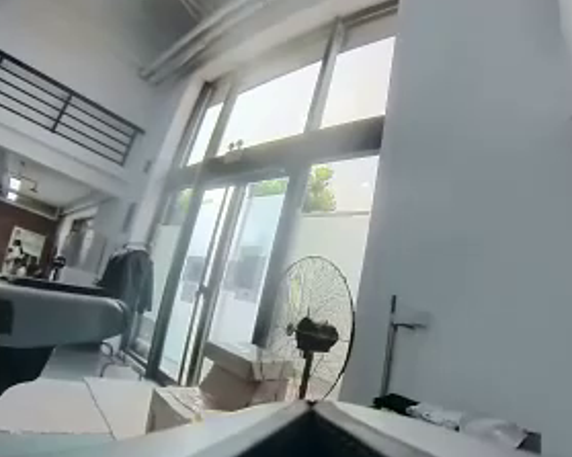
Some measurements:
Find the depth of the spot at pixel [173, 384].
10.1 ft
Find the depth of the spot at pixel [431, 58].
6.5 ft
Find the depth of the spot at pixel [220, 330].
9.6 ft
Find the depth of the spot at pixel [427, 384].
4.3 ft
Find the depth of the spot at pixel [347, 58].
10.6 ft
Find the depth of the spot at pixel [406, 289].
5.1 ft
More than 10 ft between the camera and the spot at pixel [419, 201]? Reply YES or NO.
NO
